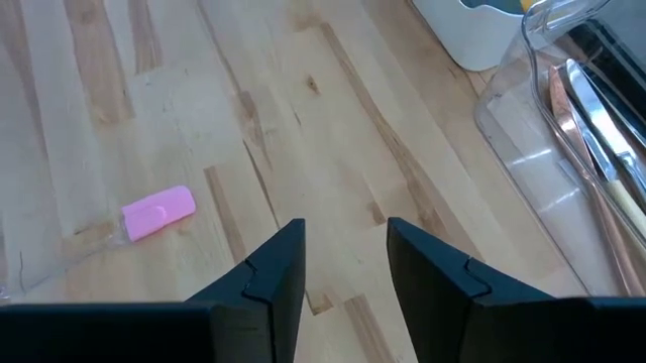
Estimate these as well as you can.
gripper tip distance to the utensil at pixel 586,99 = 13 in.
